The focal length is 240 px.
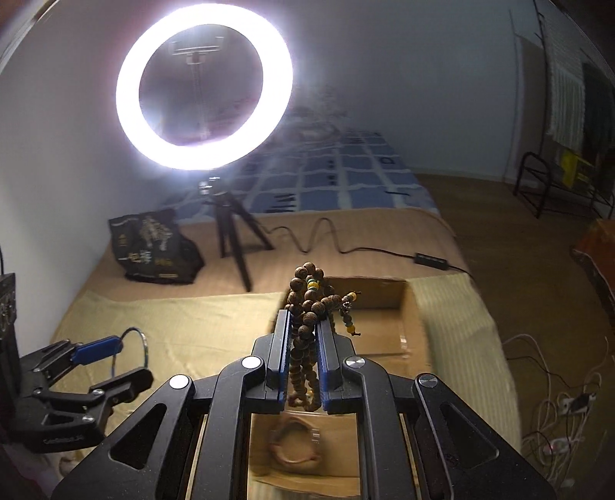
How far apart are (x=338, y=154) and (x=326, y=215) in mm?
538

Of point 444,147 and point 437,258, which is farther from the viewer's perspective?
point 444,147

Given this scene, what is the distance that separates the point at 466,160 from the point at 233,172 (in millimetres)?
1613

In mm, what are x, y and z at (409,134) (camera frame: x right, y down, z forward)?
(727, -822, 1337)

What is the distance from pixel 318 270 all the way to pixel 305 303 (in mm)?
24

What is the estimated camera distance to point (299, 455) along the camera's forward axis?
0.196 metres

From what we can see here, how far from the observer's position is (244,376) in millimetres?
70

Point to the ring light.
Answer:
(204,85)

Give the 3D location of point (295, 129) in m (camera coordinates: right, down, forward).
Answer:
(-0.032, -0.585, 0.989)

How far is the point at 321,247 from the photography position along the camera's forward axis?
479mm

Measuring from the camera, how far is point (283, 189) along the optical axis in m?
0.746

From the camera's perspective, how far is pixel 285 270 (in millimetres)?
441

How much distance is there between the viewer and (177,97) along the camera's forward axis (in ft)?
0.800

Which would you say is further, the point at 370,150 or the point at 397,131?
the point at 397,131

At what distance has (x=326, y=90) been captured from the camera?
2.888ft

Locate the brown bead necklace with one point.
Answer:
(308, 304)

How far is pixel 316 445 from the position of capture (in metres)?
0.186

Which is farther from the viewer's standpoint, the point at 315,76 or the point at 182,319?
the point at 315,76

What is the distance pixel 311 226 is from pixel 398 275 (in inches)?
9.02

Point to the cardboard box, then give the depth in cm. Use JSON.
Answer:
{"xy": [377, 327], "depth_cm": 31.2}
